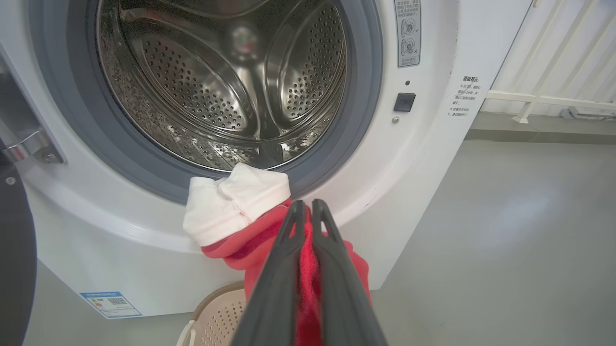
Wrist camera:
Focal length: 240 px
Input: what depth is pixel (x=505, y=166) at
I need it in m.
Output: 1.024 metres
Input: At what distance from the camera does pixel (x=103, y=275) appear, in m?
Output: 0.342 metres
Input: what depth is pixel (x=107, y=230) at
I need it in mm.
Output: 288 millimetres
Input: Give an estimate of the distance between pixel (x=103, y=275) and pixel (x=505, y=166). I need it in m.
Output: 1.387 metres
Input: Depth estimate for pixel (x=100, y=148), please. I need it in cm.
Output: 23.6 centimetres
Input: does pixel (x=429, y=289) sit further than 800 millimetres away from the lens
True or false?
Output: false
